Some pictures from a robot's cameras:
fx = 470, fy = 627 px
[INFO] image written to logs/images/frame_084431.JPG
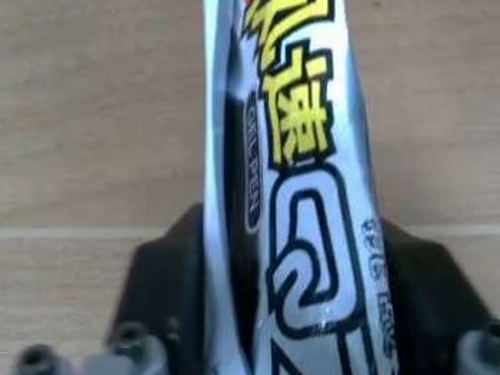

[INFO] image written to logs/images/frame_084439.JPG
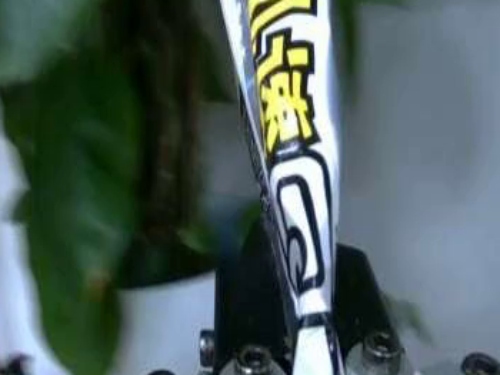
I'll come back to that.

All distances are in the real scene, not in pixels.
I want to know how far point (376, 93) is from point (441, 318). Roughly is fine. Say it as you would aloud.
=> three hundred thirty-seven millimetres
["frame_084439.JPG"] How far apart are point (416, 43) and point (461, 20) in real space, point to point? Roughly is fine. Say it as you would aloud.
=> seventy-eight millimetres
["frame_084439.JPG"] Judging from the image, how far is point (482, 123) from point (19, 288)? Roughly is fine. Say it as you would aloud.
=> eight hundred seventy-seven millimetres
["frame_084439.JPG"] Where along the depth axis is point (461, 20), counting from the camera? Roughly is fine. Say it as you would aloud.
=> seven hundred fifty-five millimetres
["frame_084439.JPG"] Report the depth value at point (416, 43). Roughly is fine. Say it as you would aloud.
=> eight hundred fifteen millimetres
